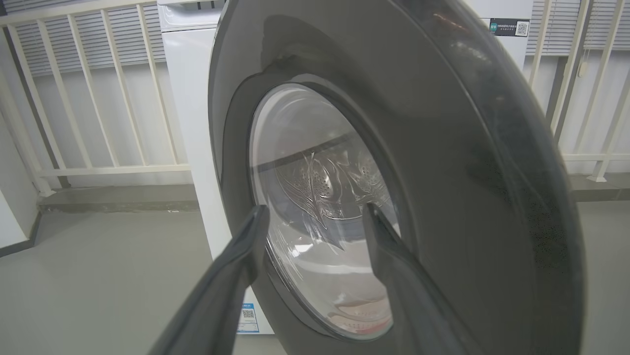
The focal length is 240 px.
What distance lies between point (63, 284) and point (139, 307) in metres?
0.355

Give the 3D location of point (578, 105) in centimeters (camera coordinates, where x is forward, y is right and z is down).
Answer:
(123.5, 143.1, -36.4)

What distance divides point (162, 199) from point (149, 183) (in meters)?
0.226

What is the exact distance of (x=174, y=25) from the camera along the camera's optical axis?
1.190 feet

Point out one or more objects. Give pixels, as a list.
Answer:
- washing machine door (442, 148)

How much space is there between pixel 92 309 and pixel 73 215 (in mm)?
832

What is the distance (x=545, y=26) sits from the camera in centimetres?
110.3

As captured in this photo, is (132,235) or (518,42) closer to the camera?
(518,42)

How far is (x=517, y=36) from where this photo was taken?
0.367 m

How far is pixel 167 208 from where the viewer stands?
119.1 centimetres

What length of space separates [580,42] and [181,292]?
203.8 centimetres

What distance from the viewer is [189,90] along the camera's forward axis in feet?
1.297

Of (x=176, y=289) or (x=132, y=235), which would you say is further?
(x=132, y=235)

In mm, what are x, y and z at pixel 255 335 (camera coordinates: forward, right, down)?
(612, -155, 420)

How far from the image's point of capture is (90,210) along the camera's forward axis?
1.230 meters

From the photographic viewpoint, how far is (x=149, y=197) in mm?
1233

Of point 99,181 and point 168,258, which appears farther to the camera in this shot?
point 99,181

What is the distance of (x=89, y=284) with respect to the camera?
788 mm
